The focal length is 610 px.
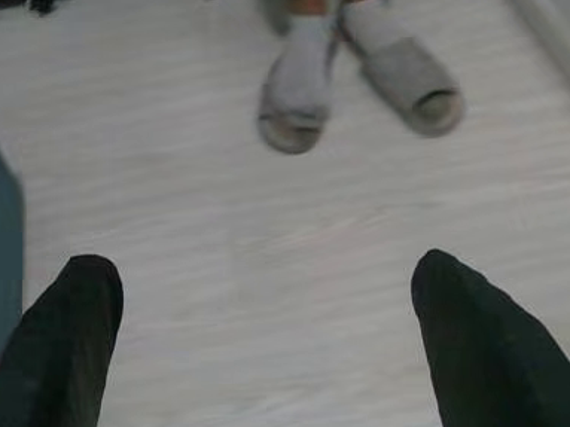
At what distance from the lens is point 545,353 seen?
0.077 m

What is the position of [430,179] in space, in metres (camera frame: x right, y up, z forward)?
(0.211, 0.050, 0.917)

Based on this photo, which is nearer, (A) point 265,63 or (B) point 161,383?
(B) point 161,383

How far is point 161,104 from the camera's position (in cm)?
99.8

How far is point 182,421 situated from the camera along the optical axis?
74.2cm

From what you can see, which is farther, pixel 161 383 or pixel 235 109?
pixel 235 109

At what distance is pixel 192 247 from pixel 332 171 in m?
0.240

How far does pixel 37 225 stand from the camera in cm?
88.6

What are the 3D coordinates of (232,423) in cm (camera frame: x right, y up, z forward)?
(-6.5, -25.8, 74.2)

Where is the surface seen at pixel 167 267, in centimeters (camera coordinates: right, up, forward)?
(-16.8, -7.6, 84.7)

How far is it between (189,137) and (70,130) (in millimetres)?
205

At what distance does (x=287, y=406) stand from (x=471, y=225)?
1.186 ft

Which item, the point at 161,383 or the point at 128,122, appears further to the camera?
the point at 128,122

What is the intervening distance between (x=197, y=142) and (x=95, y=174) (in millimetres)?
168

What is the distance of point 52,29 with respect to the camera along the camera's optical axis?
1112mm

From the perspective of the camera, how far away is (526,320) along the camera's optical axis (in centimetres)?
8.4

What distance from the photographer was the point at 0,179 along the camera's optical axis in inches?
32.45

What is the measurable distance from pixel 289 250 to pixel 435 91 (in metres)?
0.333

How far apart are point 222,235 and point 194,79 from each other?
311 mm

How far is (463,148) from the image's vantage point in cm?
94.6

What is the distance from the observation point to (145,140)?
3.147ft
